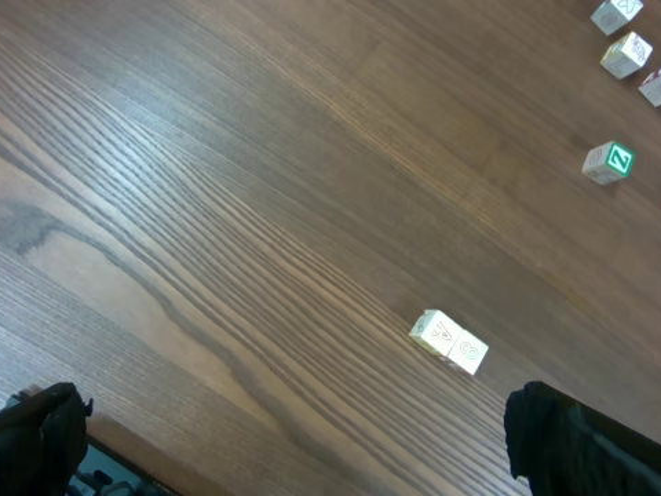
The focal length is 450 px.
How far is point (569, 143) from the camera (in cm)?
48.4
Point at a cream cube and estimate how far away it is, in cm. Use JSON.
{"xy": [624, 59], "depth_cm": 48.8}
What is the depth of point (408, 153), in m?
0.446
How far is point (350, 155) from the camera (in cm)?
43.4
